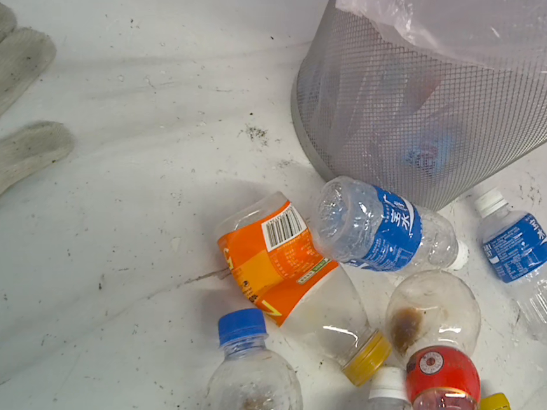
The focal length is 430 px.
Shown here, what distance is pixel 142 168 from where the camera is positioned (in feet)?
1.216

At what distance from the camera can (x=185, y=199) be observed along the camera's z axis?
369 millimetres

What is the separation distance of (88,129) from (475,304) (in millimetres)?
326

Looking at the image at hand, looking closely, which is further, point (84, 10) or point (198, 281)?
point (84, 10)

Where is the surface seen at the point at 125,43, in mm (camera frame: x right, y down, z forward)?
(-119, -130, 413)

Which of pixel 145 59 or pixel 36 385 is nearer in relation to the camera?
pixel 36 385

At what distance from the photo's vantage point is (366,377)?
305 mm

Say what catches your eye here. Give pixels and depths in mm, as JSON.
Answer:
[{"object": "blue label", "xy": [425, 154], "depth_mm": 324}]

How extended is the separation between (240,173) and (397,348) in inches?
7.57

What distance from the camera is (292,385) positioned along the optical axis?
0.917ft

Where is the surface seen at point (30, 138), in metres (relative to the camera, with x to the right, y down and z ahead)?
(-0.160, -0.043, 0.352)

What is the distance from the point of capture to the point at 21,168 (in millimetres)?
334

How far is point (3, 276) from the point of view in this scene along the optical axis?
31.6 centimetres

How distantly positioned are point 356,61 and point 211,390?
0.750ft

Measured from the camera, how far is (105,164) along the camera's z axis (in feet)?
1.194

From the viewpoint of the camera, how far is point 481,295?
1.367 feet

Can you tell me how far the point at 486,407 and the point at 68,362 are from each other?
0.314m

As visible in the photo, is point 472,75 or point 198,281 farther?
point 198,281
